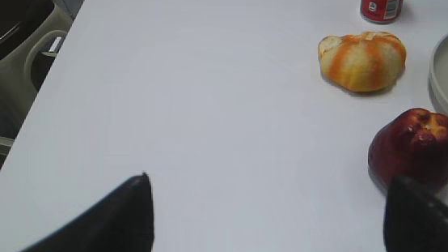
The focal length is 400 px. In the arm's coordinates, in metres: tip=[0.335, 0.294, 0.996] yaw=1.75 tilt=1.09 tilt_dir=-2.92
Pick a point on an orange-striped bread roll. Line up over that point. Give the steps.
Orange-striped bread roll: pixel (365, 62)
Where the gripper would land: below the image
Gap right in the image ≈ 0.097 m
Gap up in the image ≈ 0.261 m
Image right, in the arm's axes = (cos(yaw), sin(yaw)) = (cos(1.75), sin(1.75)) = (-0.178, 0.984)
Image up, in the arm's axes = (-sin(yaw), cos(yaw)) = (-0.984, -0.178)
Move = gap right * image right + gap up * image up = 0.097 * (-0.178, 0.984) + 0.261 * (-0.984, -0.178) = (-0.274, 0.049) m
Target = tip + move = (0.335, 0.294) + (-0.274, 0.049) = (0.061, 0.343) m
Length of the move = sqrt((-0.274)^2 + 0.049^2) = 0.278 m
Lined up already (within 0.02 m)? 0.278 >= 0.02, so no
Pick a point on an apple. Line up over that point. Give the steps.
Apple: pixel (416, 147)
Where the gripper would land: below the image
Gap right in the image ≈ 0.112 m
Gap up in the image ≈ 0.131 m
Image right, in the arm's axes = (cos(yaw), sin(yaw)) = (cos(1.75), sin(1.75)) = (-0.178, 0.984)
Image up, in the arm's axes = (-sin(yaw), cos(yaw)) = (-0.984, -0.178)
Move = gap right * image right + gap up * image up = 0.112 * (-0.178, 0.984) + 0.131 * (-0.984, -0.178) = (-0.149, 0.087) m
Target = tip + move = (0.335, 0.294) + (-0.149, 0.087) = (0.186, 0.381) m
Length of the move = sqrt((-0.149)^2 + 0.087^2) = 0.173 m
Lined up already (within 0.02 m)? 0.173 >= 0.02, so no
